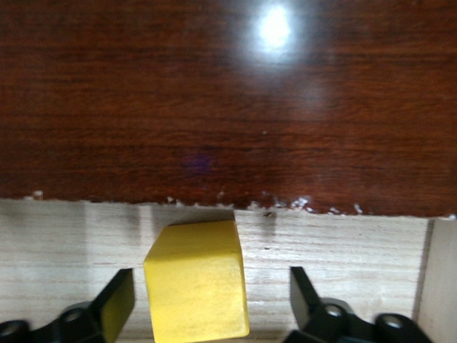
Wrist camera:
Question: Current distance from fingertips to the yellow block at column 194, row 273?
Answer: 3.4 cm.

